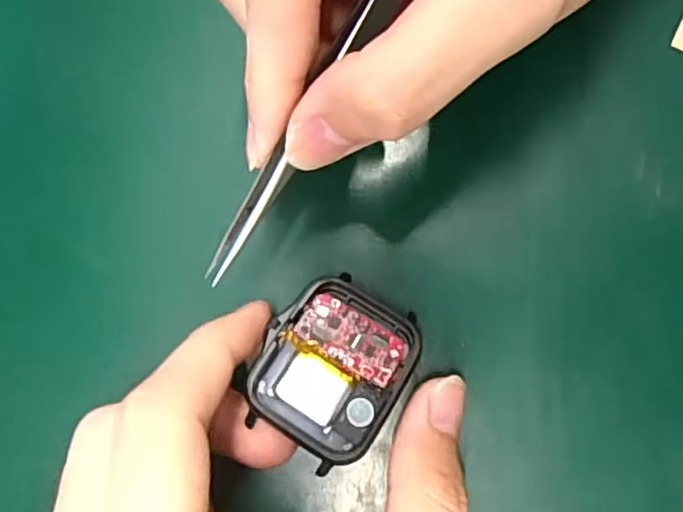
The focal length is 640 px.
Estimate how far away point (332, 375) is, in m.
0.17
